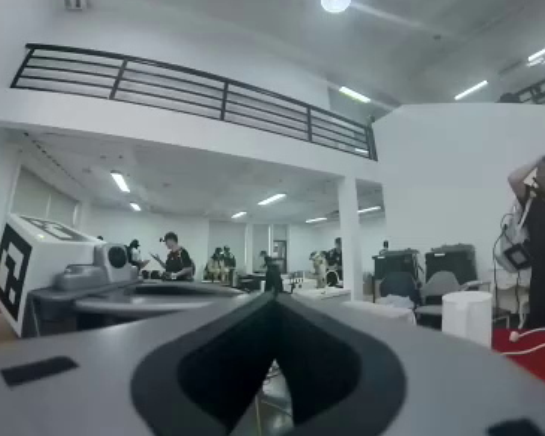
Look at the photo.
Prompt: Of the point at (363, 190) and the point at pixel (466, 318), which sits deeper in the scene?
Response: point at (363, 190)

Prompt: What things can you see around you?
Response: I can see people, chairs, dark cases, a white cylinder, a box with a black-and-white marker, ceiling lights and a balcony railing.

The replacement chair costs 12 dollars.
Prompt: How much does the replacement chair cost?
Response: The replacement chair costs 12 dollars.

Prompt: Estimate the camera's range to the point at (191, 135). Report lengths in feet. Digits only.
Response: 8.1

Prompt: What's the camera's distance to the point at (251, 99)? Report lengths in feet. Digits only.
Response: 9.6

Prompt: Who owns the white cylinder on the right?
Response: I can't tell who owns the white cylinder just from looking at it.

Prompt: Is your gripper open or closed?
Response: It looks closed.

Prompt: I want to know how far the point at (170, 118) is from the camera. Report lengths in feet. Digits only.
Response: 7.8

